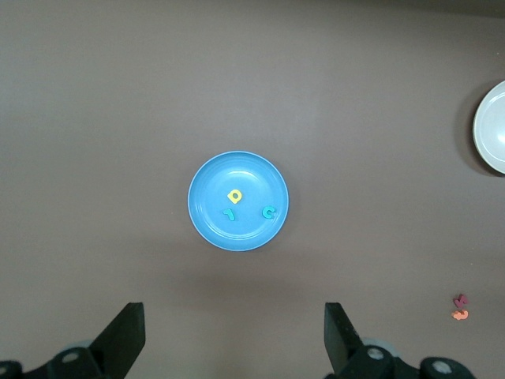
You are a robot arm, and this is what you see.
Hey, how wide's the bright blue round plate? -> 0.197 m
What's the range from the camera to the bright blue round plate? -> 0.614 m
